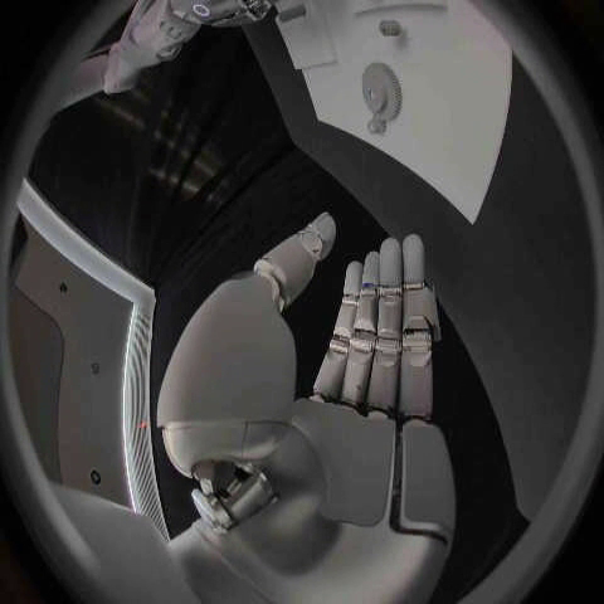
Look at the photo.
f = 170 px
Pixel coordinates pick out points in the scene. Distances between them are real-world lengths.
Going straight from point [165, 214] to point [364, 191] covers 1628 mm.
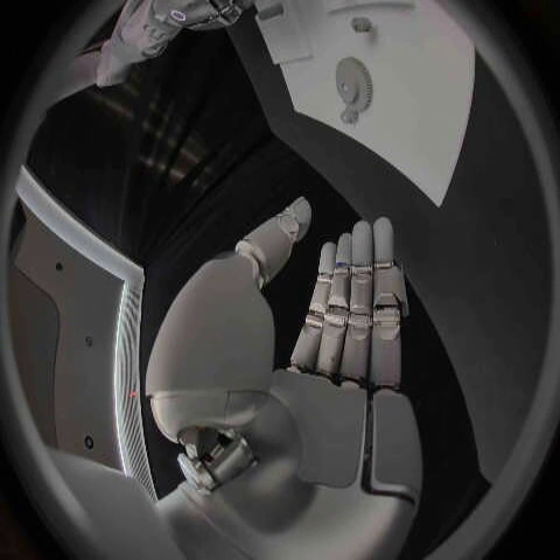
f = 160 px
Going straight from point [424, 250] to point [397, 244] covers 72 mm.
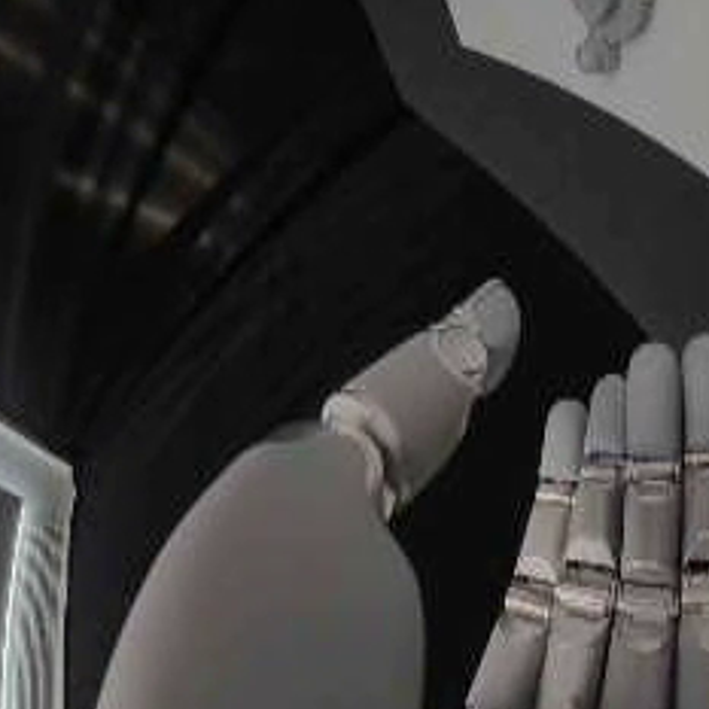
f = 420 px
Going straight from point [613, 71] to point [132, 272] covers 1702 mm.
